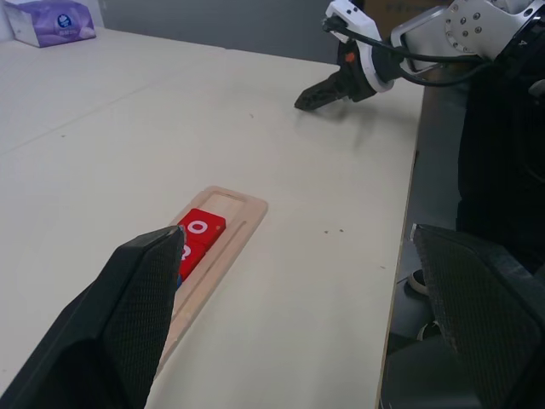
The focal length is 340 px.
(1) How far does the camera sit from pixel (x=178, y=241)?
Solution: It's 10.0 cm away.
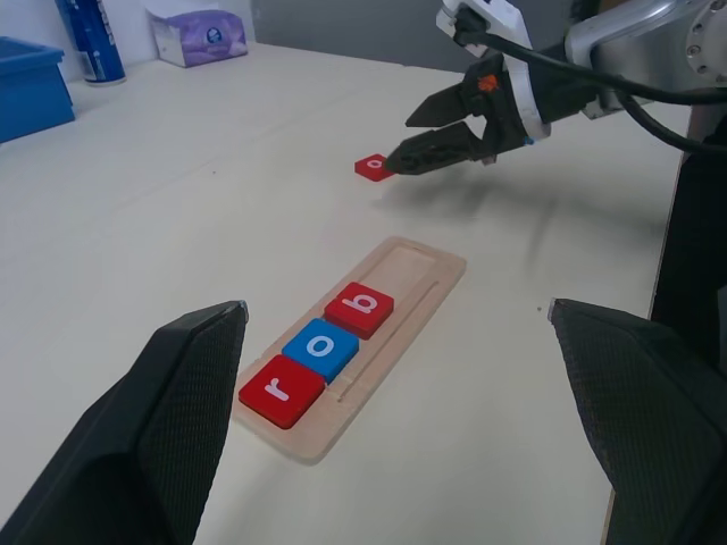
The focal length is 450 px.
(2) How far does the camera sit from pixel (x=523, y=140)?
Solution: It's 32.2 cm away.
